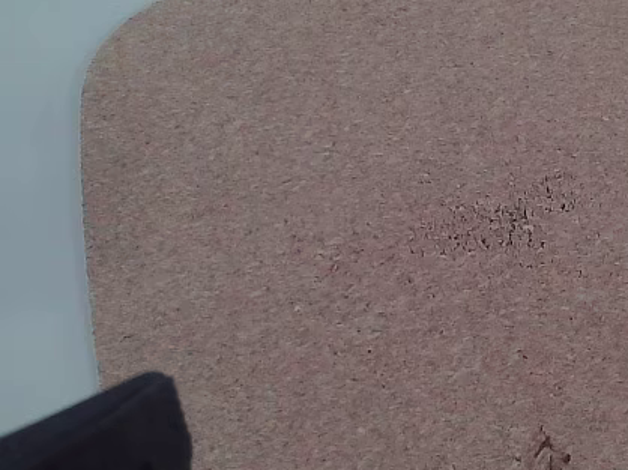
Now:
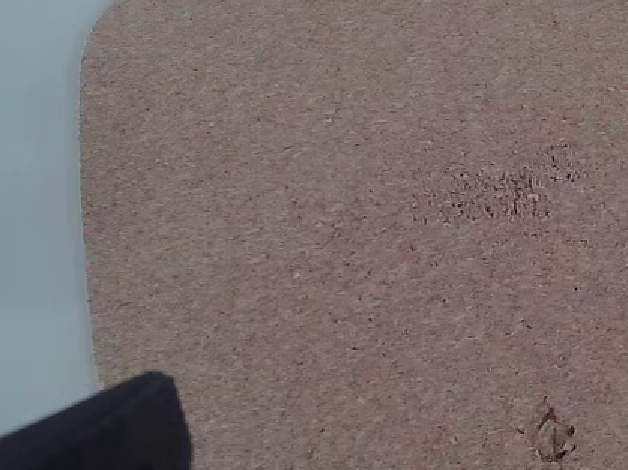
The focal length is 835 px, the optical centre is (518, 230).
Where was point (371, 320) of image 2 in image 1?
[370, 352]
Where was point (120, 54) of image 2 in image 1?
[120, 87]
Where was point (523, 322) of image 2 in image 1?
[519, 352]
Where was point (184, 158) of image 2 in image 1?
[184, 192]
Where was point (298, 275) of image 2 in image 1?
[298, 308]
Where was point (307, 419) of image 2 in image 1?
[309, 449]
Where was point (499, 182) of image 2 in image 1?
[494, 214]
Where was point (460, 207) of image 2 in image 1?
[456, 240]
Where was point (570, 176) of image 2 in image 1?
[564, 207]
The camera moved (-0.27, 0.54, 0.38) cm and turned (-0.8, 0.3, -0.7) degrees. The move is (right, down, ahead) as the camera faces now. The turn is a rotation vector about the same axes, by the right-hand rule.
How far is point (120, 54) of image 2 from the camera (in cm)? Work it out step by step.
Same point in image 1: (120, 87)
Lens distortion: too large to triangulate
Depth ≈ 24.5 cm
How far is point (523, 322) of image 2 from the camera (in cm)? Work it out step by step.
Same point in image 1: (519, 352)
Lens distortion: small
Corrected for the turn = (519, 352) rotated by (0.8, -0.3, 0.7) degrees = (513, 340)
Parallax in y = 340 - 322 = 18 px
Pixels from centre = 340 - 230 = 110 px
Depth = (focal length · move down - pixels from centre · move ahead) / parallax = (835 · 0.54 - 110 · 0.38) / 18 = (450.9 - 41.8) / 18 = 409.1 / 18 = 22.7 cm
